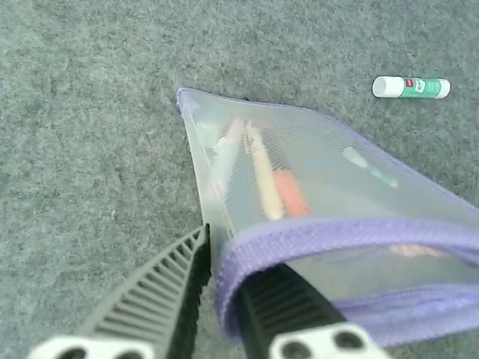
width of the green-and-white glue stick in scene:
2 centimetres.
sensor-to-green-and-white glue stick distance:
32 centimetres.
